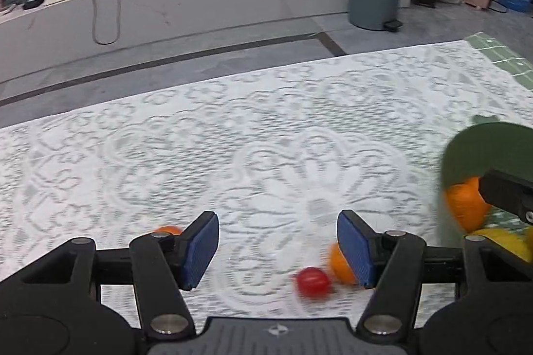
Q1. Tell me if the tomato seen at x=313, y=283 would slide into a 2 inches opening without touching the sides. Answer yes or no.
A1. Yes.

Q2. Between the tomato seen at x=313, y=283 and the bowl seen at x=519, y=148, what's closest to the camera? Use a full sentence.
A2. Between the bowl seen at x=519, y=148 and the tomato seen at x=313, y=283, the nearer to the camera turns out to be the tomato.

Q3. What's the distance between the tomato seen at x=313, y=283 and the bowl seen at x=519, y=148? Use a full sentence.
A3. Between the tomato seen at x=313, y=283 and the bowl seen at x=519, y=148, the distance is 10.2 inches.

